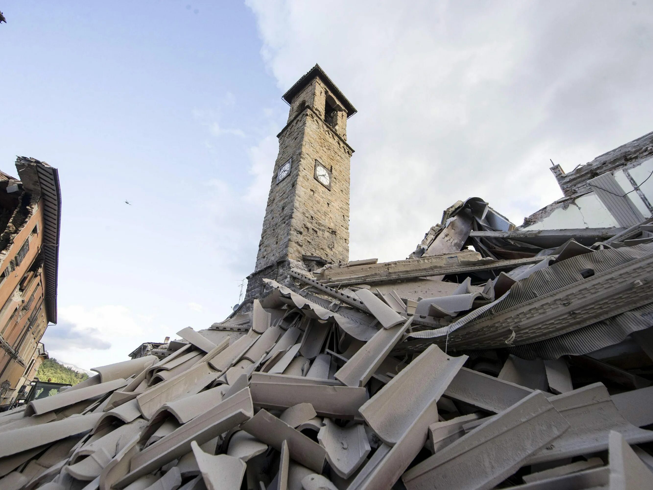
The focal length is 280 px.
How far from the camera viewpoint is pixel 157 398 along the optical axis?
184cm

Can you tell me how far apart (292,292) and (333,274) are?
146 centimetres

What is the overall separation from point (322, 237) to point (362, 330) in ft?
19.8

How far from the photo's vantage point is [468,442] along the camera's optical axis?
1082mm

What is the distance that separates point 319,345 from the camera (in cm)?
212

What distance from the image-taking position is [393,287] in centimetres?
366

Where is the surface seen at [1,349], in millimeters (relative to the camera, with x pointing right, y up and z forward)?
(-12575, -4037, 10397)

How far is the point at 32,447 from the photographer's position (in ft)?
4.99

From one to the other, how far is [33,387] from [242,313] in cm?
1380

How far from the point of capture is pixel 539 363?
1.50m

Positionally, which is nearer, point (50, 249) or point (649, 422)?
point (649, 422)

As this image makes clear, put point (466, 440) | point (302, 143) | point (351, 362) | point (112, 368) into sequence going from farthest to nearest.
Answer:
point (302, 143), point (112, 368), point (351, 362), point (466, 440)

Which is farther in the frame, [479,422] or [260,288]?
[260,288]

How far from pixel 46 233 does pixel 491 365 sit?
49.5 ft

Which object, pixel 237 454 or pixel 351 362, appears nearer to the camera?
pixel 237 454

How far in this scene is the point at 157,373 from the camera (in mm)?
2151

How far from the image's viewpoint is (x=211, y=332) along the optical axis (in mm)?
3392

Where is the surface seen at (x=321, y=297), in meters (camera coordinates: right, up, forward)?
(-0.07, -0.55, 2.97)

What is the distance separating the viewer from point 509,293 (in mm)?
1573

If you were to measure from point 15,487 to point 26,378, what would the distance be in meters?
25.7

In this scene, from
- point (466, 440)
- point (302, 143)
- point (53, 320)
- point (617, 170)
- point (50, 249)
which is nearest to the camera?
point (466, 440)

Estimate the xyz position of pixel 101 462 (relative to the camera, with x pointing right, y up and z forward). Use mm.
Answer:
(-1079, -1039, 1305)

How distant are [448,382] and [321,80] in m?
12.6
